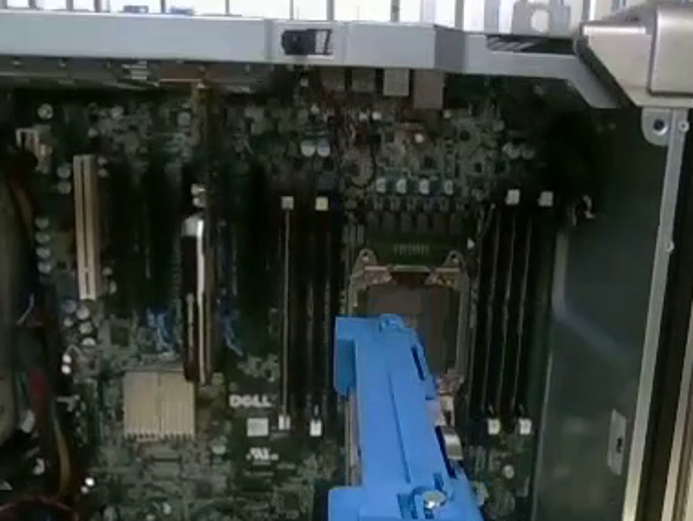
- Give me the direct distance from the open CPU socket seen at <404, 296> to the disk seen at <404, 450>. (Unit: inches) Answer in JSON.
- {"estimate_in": 12.5}
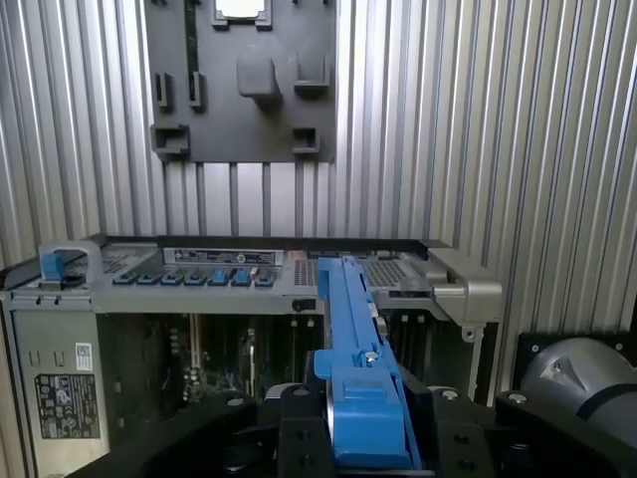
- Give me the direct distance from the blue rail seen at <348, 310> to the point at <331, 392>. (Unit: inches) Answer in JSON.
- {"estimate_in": 2.6}
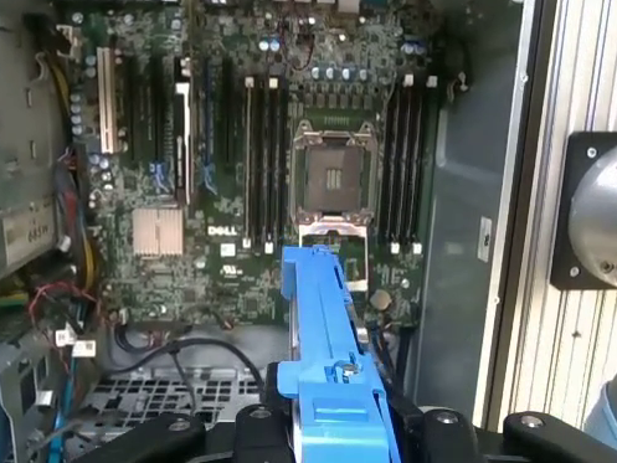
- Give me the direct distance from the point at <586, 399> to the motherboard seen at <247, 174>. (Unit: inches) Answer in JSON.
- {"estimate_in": 18.3}
